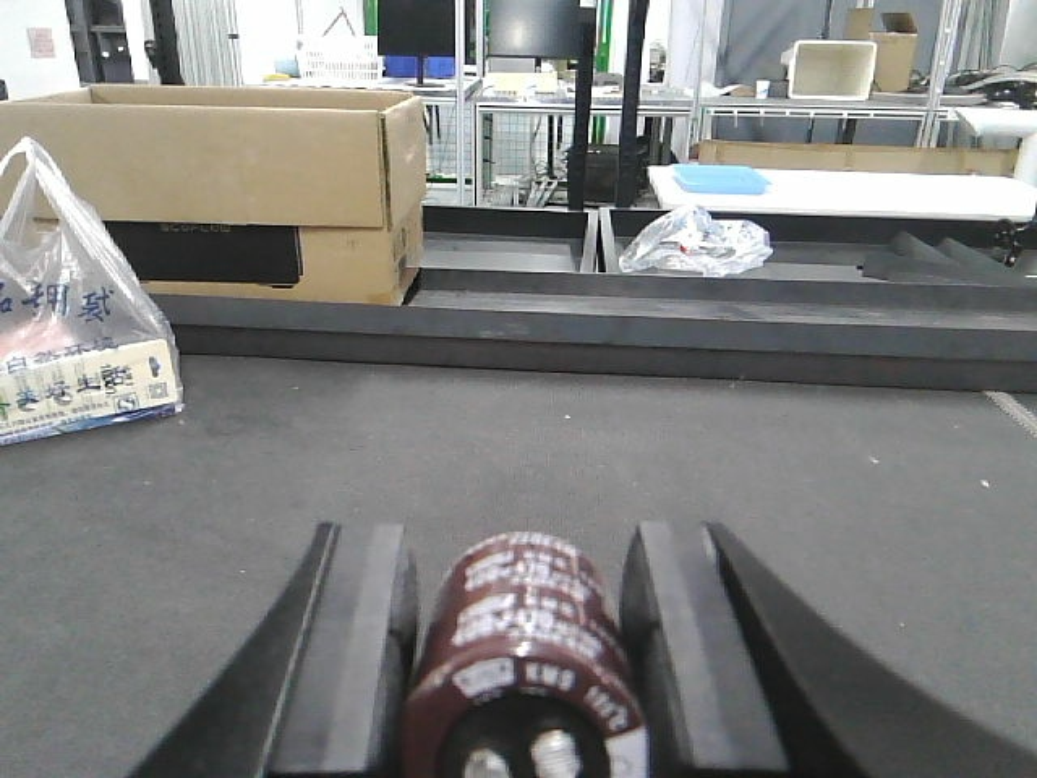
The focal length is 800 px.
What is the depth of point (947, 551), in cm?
63.8
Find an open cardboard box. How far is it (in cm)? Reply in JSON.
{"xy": [227, 179], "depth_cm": 89.1}
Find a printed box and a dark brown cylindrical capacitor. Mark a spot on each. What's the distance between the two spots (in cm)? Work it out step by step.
Printed box: pixel (73, 349), depth ≈ 77.3 cm
Dark brown cylindrical capacitor: pixel (527, 649), depth ≈ 9.0 cm
Gap across the image ≈ 42.6 cm
Depth gap = 77.3 - 9.0 = 68.3 cm
Distance = √(gap across the image² + depth gap²) = √(42.6² + 68.3²) = 80.5 cm
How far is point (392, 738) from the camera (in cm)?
8.2
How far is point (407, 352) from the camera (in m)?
0.93
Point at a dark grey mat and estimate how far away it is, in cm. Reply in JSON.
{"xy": [729, 454], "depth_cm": 76.8}
